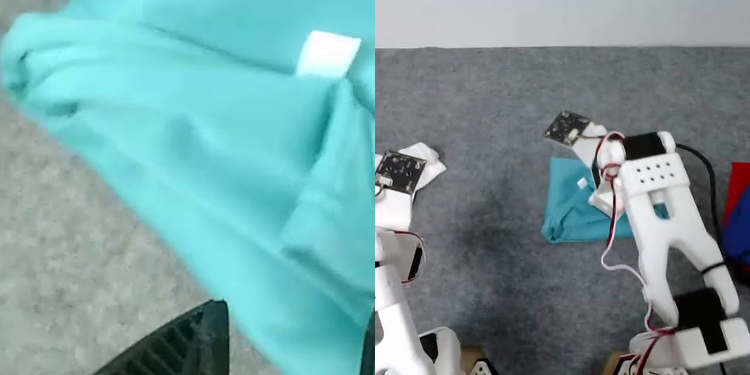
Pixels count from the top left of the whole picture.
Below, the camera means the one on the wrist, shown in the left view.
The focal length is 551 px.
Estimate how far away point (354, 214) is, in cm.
15.0
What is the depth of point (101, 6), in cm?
15.0
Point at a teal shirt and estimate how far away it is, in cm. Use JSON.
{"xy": [291, 155], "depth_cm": 14.9}
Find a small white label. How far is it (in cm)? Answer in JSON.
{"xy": [329, 51], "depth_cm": 16.4}
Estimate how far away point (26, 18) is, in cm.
14.5
